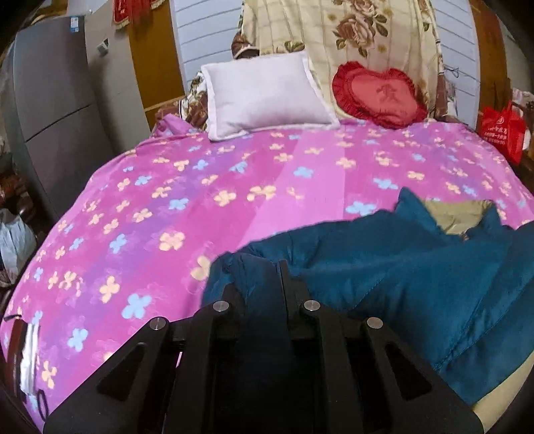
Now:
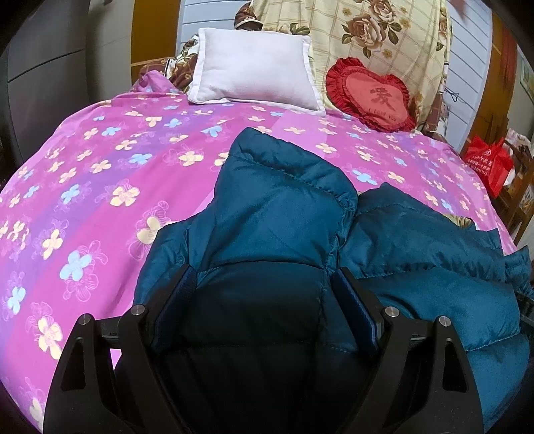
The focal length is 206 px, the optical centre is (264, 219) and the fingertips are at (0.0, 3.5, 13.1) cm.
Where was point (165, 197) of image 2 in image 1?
[209, 237]
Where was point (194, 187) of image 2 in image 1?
[233, 224]
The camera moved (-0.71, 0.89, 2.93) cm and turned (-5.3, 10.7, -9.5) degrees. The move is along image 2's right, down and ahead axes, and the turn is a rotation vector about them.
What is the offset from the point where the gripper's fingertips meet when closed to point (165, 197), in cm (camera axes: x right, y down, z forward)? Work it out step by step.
Match in image 1: (209, 237)
Lens distortion: small
Corrected for the turn = (209, 237) rotated by (5.3, -10.7, 9.5) degrees = (165, 205)
Parallax in y = 205 - 197 = 8 px, too small to triangulate
Depth ≈ 21.1 cm
Right of the camera ≈ -11.1 cm
Down from the camera ≈ -2.4 cm
Offset = (right, down, depth) - fingertips = (-11.1, -2.4, 21.1) - (0.0, 3.5, 13.1) = (-11.1, -5.9, 8.0) cm
If I closed now, would that point be between the fingertips? no
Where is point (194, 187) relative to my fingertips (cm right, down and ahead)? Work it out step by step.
Match in image 1: (233, 224)
Lens distortion: small
Corrected for the turn = (233, 224) rotated by (5.3, -10.7, 9.5) degrees = (193, 196)
Parallax in y = 196 - 187 = 9 px, too small to triangulate
Depth ≈ 23.0 cm
Right of the camera ≈ -8.3 cm
Down from the camera ≈ -3.7 cm
Offset = (right, down, depth) - fingertips = (-8.3, -3.7, 23.0) - (0.0, 3.5, 13.1) = (-8.3, -7.2, 9.9) cm
If I closed now, would that point be between the fingertips? no
